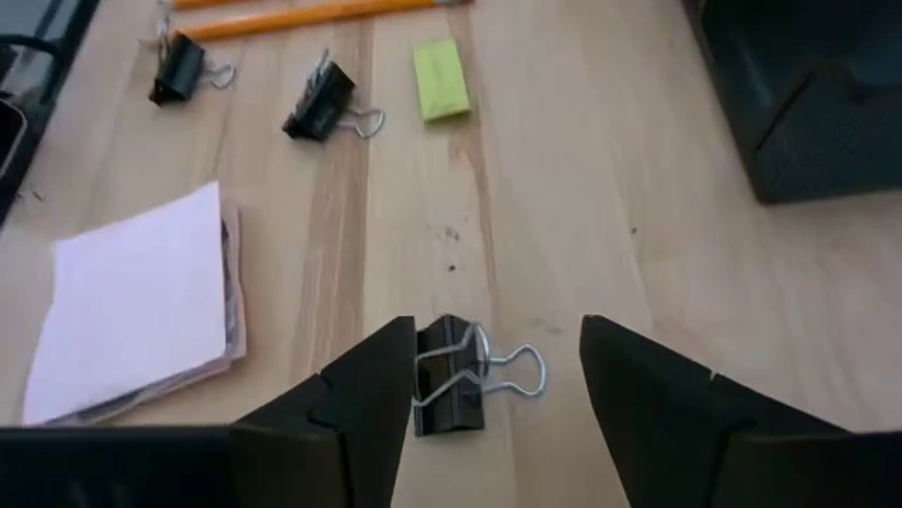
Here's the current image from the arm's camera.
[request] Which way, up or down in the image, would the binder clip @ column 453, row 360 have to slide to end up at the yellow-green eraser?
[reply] up
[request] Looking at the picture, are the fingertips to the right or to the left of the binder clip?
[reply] right
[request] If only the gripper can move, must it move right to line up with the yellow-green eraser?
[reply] no
